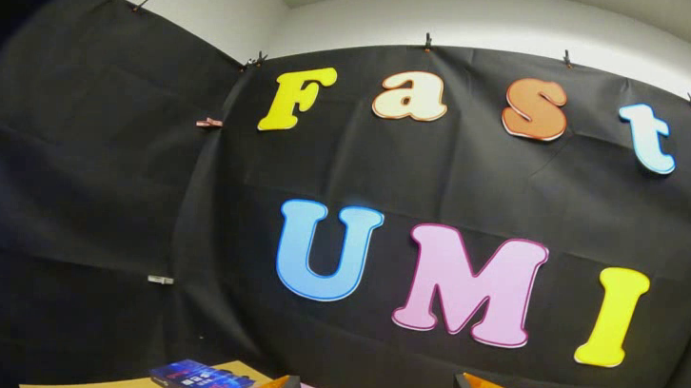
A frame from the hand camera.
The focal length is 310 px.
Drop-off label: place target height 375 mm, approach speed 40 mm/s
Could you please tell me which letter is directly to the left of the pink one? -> The blue letter U is directly to the left of the pink letter.
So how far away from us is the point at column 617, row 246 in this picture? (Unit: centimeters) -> It's 55.9 centimeters away.
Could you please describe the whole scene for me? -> A black cloth hangs in front of a pale wall, held up by clips along its top edge. Large, colourful letters are arranged on it in two rows. At the bottom of the view, a dark blue box rests on a yellowish surface, and orange tips poke in from the edge.
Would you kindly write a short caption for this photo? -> Colourful cut-out letters brighten a black cloth backdrop.
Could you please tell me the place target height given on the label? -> 375 mm
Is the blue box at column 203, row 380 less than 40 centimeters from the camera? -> no
